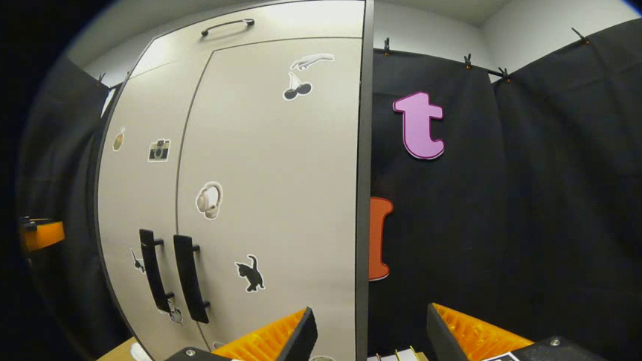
distance from camera to pixel (411, 95): 0.711 meters
distance from camera to pixel (219, 239): 0.290 meters
distance from camera to pixel (335, 42): 0.319 meters
distance from camera to pixel (291, 249): 0.286 meters
distance from camera to pixel (231, 58): 0.330 meters
distance from camera to pixel (559, 167): 0.500 meters
measured distance pixel (488, 317) to pixel (291, 249): 0.934 meters
spatial distance pixel (231, 58) to pixel (219, 239): 0.318 meters
